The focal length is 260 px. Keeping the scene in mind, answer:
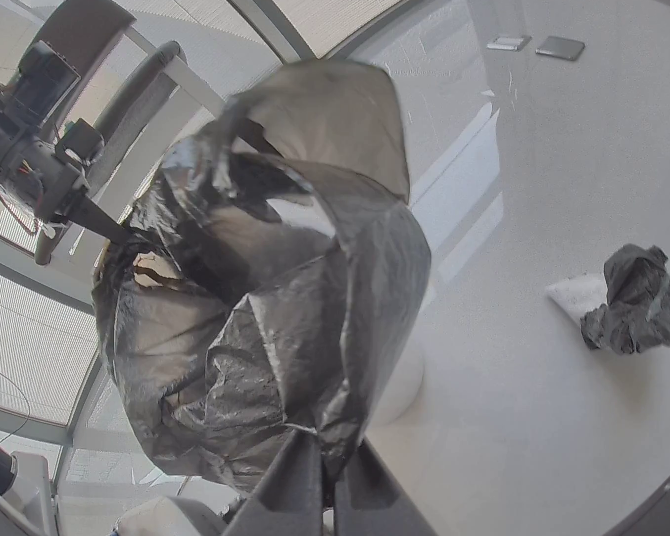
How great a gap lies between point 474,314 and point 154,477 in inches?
36.90

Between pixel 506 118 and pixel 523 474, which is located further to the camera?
pixel 506 118

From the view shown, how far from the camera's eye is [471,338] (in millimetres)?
326

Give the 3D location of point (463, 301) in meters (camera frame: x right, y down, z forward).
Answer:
(0.190, 0.048, 0.355)

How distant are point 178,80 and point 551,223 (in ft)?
1.798

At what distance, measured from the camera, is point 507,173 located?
39.7 cm

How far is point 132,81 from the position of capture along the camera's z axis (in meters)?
0.201

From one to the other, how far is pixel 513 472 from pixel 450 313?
0.232m

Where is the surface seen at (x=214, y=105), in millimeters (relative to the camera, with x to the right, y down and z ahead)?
(-154, -213, 282)

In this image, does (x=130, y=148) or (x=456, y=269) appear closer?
(x=130, y=148)

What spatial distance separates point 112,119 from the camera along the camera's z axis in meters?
0.209

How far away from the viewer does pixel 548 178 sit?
13.82 inches

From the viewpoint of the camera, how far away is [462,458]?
26.0cm

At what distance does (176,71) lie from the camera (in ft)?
0.749

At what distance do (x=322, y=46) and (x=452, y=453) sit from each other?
1.516m

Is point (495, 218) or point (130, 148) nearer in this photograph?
point (130, 148)

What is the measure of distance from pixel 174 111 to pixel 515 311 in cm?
51.7

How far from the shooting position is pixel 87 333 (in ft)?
3.451

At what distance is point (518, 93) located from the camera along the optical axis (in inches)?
17.76

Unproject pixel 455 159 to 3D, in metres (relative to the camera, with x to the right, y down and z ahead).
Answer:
(0.243, -0.218, 0.472)

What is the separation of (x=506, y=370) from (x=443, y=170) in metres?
0.380
